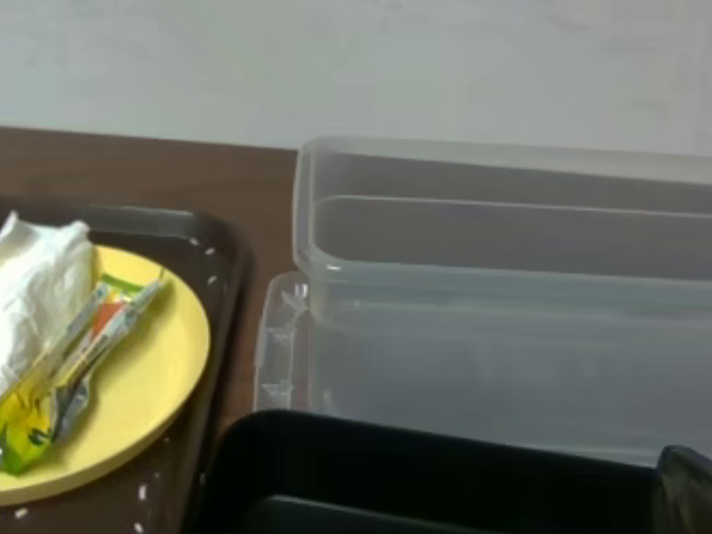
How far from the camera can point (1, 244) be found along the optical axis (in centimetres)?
36.8

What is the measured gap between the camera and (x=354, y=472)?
28.7 cm

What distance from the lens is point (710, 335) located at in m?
0.390

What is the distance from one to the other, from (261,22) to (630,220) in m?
0.318

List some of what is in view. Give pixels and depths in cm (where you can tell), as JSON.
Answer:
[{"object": "clear tub", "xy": [602, 296]}, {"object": "yellow plate", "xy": [168, 372], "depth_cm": 34.4}, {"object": "sachet", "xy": [72, 383], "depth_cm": 31.8}]

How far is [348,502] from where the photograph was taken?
11.66 inches

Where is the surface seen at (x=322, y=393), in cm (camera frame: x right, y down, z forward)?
(-1.7, 6.2, 34.4)

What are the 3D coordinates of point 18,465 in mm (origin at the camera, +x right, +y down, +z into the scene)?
(-140, 82, 281)

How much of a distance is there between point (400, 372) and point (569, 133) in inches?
13.48

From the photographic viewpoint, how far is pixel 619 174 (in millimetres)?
388

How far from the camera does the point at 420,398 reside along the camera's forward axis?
1.115 ft

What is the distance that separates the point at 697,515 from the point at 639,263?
1.114 ft

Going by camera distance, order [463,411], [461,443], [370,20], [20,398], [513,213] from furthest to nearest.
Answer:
[370,20] > [513,213] > [463,411] > [20,398] > [461,443]

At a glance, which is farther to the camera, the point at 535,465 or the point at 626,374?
the point at 626,374

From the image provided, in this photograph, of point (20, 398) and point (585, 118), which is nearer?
point (20, 398)

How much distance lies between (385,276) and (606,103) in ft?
1.255

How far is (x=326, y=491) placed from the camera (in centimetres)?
29.5

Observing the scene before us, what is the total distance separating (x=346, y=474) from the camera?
0.288m
